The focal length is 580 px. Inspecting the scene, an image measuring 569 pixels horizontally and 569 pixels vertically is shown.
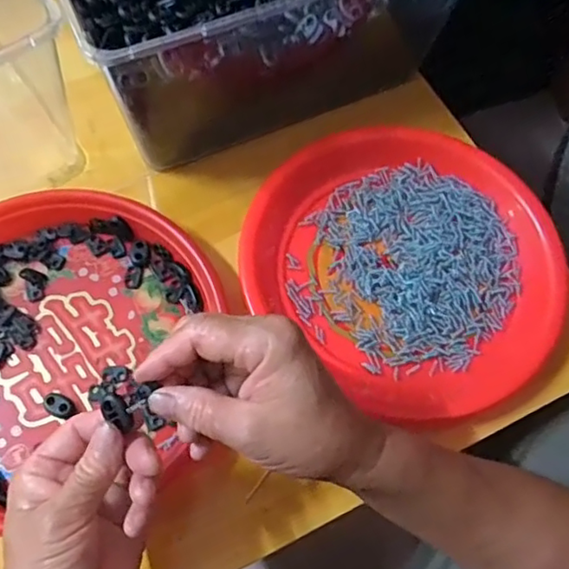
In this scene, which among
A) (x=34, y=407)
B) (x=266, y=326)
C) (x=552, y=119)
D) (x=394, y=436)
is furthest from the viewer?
(x=552, y=119)

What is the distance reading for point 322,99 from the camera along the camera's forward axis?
1.622 ft

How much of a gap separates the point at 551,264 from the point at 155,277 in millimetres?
295

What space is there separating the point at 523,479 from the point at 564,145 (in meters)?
0.81

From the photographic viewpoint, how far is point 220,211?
479 millimetres

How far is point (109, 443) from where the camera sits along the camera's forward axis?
0.28 metres

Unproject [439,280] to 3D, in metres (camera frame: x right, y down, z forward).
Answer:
(0.115, -0.003, 0.438)

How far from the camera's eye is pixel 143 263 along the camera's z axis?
434 mm

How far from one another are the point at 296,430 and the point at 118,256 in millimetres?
235

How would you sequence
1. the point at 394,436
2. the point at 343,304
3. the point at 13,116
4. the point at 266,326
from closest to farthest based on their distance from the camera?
the point at 266,326 < the point at 394,436 < the point at 343,304 < the point at 13,116

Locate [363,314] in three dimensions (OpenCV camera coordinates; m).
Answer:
(0.057, 0.023, 0.427)

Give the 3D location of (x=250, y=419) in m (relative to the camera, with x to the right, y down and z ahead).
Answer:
(-0.016, 0.063, 0.265)

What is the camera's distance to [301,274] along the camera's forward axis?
44.1cm

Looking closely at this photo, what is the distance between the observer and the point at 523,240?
456mm

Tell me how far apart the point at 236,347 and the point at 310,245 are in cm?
19.4

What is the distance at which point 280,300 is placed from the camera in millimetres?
428

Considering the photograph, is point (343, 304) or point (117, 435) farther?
point (343, 304)

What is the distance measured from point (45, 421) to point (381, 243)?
0.906ft

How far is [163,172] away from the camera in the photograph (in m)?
0.49

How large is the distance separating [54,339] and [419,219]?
29.0cm

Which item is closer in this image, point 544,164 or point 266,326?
point 266,326

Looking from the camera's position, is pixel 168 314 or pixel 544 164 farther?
pixel 544 164

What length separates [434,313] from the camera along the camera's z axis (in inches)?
16.80
